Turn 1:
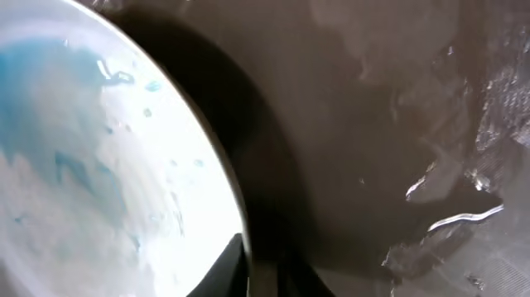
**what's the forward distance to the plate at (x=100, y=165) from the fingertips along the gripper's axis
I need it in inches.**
1.0 in more.

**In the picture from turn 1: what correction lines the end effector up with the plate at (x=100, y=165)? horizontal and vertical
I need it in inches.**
About 2.6 in to the left and 0.7 in up.

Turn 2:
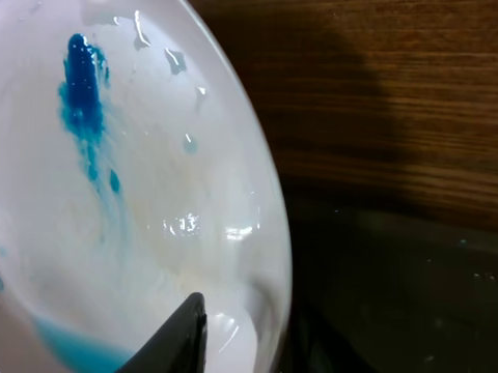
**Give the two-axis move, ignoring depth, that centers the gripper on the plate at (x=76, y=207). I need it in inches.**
The offset is 2.6 in to the left and 0.4 in up.

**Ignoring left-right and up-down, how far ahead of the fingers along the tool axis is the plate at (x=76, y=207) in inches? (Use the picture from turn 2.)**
About 1.6 in.

